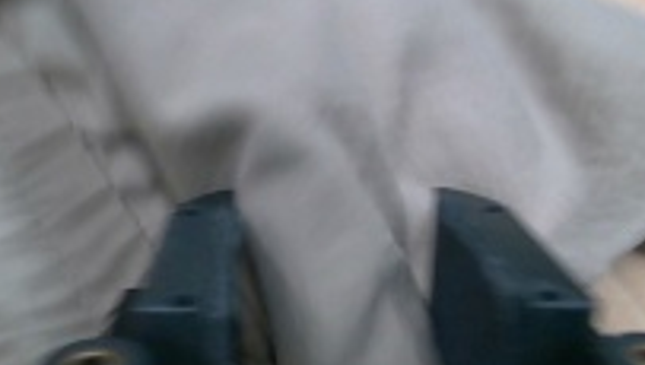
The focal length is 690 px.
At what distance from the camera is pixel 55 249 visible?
13.8cm

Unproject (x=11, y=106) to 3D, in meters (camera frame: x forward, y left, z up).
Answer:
(0.160, 0.074, 0.018)

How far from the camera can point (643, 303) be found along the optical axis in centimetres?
19.0

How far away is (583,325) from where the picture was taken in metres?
0.07

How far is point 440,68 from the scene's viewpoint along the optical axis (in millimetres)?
167

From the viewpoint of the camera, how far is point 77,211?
5.67 inches

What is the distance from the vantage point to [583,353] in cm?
7.2

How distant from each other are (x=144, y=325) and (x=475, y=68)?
12.2 centimetres

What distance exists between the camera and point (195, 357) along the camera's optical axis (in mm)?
69

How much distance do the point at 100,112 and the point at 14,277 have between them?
45mm

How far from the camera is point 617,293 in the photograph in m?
0.19

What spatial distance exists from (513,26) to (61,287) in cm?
12.7

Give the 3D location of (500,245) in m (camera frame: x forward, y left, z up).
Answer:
(0.085, -0.021, -0.008)

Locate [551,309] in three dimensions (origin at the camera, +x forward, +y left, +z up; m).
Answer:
(0.071, -0.023, -0.013)

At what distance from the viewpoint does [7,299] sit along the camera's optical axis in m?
0.13
